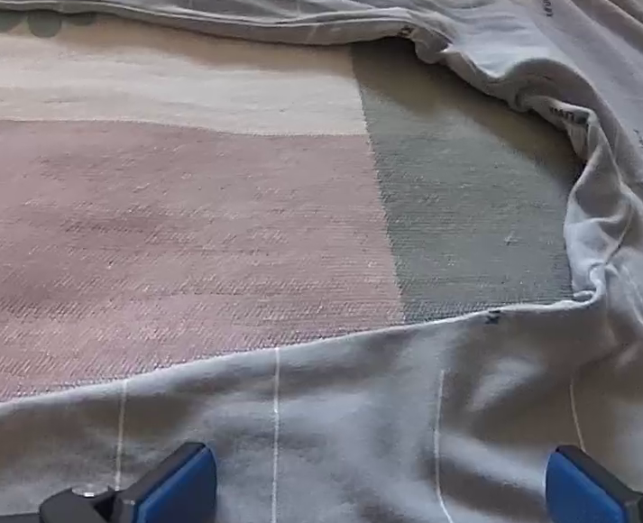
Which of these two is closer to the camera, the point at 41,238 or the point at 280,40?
the point at 41,238

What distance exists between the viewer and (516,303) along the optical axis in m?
0.218

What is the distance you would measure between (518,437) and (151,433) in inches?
4.11

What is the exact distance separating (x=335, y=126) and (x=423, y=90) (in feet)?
0.157

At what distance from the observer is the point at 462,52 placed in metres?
0.272

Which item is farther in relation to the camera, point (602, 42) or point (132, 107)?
point (602, 42)

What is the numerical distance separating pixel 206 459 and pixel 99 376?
47 mm

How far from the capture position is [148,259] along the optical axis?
7.64 inches

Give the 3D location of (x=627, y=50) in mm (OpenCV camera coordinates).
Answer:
(171, -123, 341)

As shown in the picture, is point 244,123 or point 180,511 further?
point 244,123

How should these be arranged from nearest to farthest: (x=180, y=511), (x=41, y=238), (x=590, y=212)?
(x=180, y=511), (x=41, y=238), (x=590, y=212)

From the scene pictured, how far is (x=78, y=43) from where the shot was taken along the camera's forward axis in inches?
9.40

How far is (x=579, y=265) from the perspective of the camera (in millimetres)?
225

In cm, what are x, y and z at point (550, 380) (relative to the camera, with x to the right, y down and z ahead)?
(7.1, 3.7, 19.9)

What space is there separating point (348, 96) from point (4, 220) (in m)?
0.136

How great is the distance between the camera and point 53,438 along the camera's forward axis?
15.3cm

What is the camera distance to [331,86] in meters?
0.257

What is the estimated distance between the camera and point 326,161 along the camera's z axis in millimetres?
234

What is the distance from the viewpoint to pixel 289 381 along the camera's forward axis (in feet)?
0.586

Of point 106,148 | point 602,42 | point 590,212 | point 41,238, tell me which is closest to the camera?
point 41,238

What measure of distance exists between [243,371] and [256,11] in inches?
6.57

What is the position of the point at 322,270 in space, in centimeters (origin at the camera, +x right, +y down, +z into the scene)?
(0.0, 0.3, 20.6)

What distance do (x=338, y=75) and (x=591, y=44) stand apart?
0.160m
